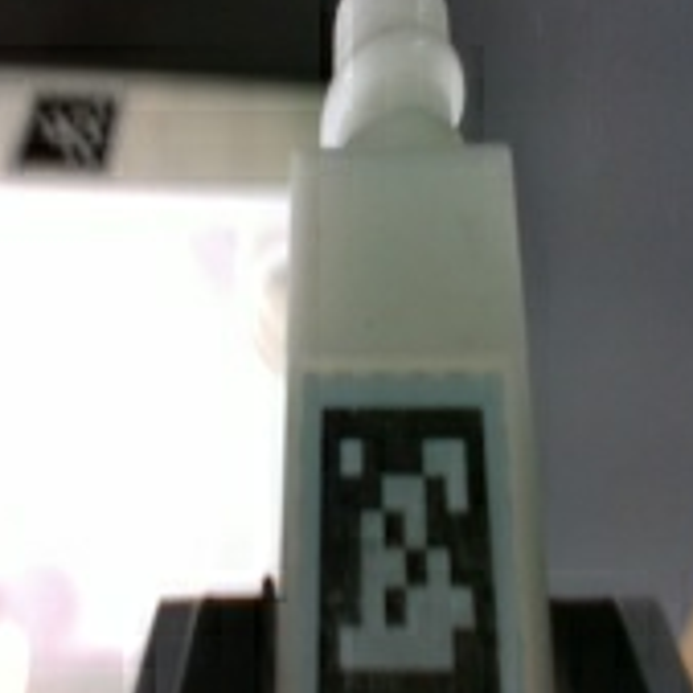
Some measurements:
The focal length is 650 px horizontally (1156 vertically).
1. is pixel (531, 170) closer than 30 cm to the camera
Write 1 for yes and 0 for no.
1
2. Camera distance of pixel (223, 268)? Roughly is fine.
19 cm
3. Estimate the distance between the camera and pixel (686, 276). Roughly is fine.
21 cm
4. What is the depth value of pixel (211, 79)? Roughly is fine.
18 cm
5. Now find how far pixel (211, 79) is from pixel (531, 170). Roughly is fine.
10 cm
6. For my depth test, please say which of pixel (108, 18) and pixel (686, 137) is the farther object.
pixel (686, 137)
